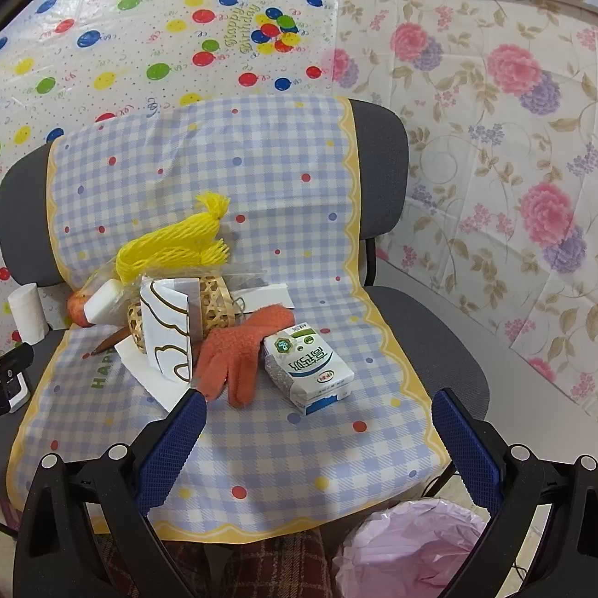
If the goal is to get the red apple farther from the photo's vertical midline, should I tap its left or right side?
A: right
B: left
A
Going left to right through the image, is the orange glove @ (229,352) the first of the orange glove and the red apple you would count?
A: no
B: yes
A
